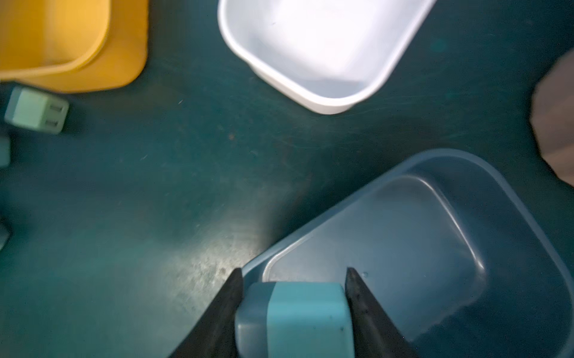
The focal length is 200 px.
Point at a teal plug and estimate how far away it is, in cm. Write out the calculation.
Pixel: (308, 319)
Endpoints: (234, 319), (351, 319)
Apparent size = 351 - 234 = 117 px
Actual size: about 4.3 cm
Distance = focal length * actual size / apparent size = 200 * 4.3 / 117 = 7.4 cm
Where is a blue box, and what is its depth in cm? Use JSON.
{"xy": [440, 152], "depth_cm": 15.9}
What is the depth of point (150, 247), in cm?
24.0
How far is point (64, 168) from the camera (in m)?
0.257
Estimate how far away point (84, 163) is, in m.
0.255
